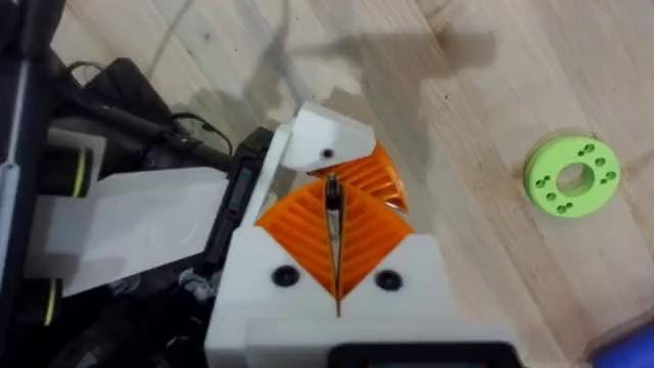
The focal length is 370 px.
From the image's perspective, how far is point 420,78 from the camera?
1.289ft

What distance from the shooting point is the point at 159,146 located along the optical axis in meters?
0.241

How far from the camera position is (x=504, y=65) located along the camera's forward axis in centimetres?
38.2

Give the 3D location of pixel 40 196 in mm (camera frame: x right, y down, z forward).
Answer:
(-111, 7, 142)

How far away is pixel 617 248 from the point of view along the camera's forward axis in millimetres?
430

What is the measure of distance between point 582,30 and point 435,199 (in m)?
0.222

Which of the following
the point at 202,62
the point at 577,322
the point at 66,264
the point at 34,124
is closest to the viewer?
the point at 34,124

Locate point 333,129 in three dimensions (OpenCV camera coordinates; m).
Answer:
(0.001, -0.031, 0.232)

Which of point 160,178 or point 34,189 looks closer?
point 34,189

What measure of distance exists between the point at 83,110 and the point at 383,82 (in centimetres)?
27.3

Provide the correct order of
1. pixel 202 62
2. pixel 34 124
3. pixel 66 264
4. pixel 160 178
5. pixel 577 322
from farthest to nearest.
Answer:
1. pixel 577 322
2. pixel 202 62
3. pixel 160 178
4. pixel 66 264
5. pixel 34 124

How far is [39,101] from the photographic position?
0.120m

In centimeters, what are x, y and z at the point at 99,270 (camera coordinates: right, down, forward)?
(-11.1, 4.4, 17.9)

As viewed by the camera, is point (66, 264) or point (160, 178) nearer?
point (66, 264)

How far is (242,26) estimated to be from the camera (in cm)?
39.3

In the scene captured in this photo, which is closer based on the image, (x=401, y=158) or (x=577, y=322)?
(x=401, y=158)

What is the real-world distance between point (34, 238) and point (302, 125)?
0.142 m

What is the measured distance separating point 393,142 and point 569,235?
0.231 metres

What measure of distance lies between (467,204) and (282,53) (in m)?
0.267

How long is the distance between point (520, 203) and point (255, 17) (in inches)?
13.97

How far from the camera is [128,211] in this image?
0.585 feet

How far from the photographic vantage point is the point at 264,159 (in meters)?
0.227

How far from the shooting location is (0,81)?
0.115m
